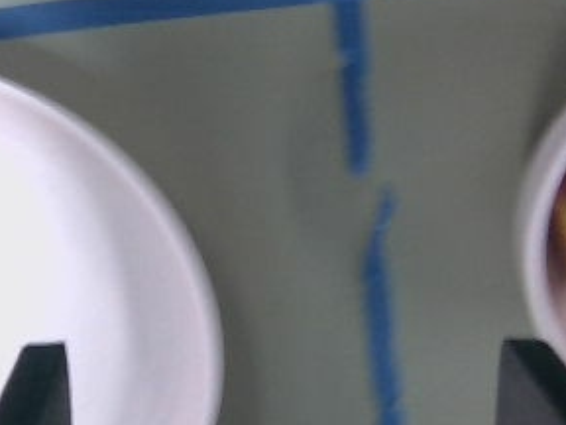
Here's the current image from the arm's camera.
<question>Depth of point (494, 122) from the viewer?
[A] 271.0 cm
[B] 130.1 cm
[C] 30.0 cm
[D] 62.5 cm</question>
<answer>C</answer>
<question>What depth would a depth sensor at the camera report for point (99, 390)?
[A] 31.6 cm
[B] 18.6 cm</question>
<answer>A</answer>
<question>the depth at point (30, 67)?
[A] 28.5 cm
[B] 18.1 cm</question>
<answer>A</answer>
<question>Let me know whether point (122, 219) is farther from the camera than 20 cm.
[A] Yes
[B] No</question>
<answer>A</answer>
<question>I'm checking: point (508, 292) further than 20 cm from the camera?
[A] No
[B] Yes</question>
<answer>B</answer>
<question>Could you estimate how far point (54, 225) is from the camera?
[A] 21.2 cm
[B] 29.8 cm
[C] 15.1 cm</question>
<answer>B</answer>
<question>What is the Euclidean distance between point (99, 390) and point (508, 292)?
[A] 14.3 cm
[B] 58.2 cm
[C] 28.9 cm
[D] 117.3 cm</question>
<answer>A</answer>
